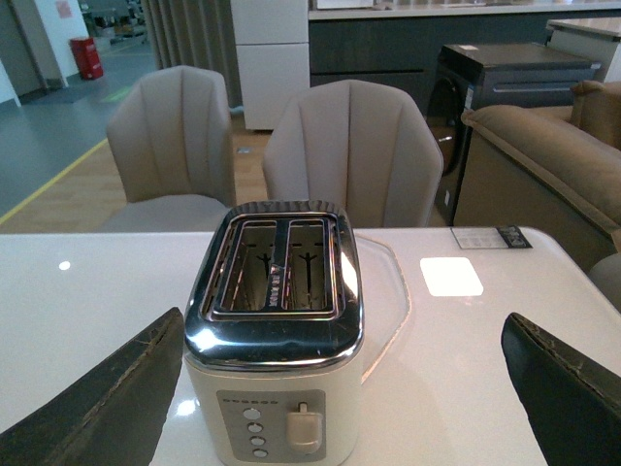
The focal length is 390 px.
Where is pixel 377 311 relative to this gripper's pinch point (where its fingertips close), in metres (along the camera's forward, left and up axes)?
(0.482, -0.094, -0.089)

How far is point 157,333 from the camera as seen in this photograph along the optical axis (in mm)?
86

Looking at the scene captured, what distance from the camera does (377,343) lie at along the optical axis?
52.9 centimetres

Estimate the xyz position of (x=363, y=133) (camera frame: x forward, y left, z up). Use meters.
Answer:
(1.115, -0.153, 0.300)

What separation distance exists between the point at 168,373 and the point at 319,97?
3.624 feet

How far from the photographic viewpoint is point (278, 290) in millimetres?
344

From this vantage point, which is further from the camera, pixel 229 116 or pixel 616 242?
pixel 229 116

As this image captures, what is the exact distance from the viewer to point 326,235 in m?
0.415

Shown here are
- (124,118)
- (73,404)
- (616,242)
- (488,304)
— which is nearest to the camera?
(73,404)

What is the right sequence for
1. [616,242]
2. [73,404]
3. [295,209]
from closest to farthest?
[73,404]
[295,209]
[616,242]

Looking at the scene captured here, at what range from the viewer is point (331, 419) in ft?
1.035

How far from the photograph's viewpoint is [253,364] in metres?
0.281

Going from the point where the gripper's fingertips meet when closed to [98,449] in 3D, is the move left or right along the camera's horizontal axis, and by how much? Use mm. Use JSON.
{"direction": "left", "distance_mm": 44}

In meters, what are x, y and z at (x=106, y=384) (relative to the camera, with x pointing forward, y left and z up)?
(0.070, 0.038, -0.027)

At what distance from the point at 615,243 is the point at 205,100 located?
1293 millimetres

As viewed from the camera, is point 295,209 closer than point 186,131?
Yes

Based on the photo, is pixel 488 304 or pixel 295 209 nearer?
pixel 295 209

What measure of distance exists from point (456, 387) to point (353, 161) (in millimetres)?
796

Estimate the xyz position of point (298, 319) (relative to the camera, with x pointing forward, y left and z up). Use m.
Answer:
(0.309, 0.010, -0.066)

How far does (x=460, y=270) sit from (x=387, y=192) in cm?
53.6

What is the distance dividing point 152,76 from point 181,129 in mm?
214

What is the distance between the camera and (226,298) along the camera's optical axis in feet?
1.124

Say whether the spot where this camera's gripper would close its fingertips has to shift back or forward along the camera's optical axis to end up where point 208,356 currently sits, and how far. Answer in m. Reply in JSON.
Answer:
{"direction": "forward", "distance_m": 0.185}

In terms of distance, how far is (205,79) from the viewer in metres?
1.343

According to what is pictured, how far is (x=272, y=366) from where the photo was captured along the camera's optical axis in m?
0.280

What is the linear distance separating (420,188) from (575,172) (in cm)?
48.0

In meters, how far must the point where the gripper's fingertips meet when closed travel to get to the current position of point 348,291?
0.241
